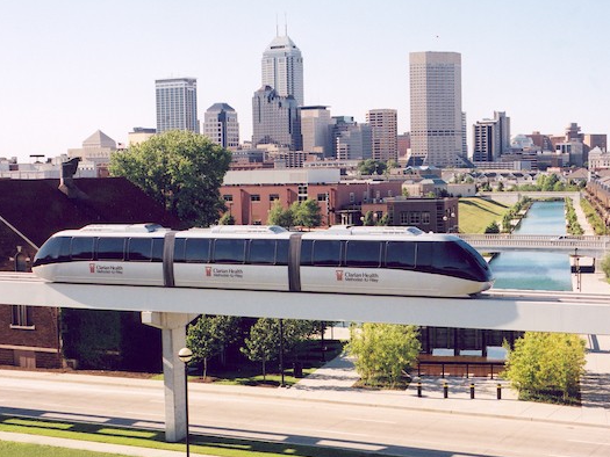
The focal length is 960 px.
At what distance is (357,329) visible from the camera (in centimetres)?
5826

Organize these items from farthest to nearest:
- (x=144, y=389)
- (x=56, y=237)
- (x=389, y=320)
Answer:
(x=144, y=389) → (x=56, y=237) → (x=389, y=320)

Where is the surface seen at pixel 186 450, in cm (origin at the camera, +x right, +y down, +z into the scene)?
(-443, 832, 3601)

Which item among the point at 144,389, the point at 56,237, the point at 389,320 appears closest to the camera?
the point at 389,320

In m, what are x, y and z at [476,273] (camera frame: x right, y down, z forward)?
(6.09, 1.58, 34.09)

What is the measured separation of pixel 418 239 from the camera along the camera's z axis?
3528 cm

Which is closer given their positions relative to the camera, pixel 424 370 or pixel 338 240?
pixel 338 240

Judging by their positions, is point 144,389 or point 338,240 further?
point 144,389

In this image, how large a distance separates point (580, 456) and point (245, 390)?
1951 cm

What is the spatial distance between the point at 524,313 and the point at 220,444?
13843 mm

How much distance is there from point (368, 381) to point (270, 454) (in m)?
15.9

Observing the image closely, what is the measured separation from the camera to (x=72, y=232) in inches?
1641

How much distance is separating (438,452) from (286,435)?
22.6 feet

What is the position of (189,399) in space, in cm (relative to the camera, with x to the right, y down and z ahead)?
(-591, 881, 4951)

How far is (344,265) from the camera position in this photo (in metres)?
35.8

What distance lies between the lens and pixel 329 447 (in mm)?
38916

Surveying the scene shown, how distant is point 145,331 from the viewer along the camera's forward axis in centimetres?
5989

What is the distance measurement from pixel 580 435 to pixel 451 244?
12.5 meters

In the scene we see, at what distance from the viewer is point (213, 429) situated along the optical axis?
42.3 meters

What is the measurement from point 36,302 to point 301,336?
62.2 feet

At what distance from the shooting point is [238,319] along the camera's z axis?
187 feet

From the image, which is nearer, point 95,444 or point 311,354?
point 95,444

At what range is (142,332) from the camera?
59608 mm
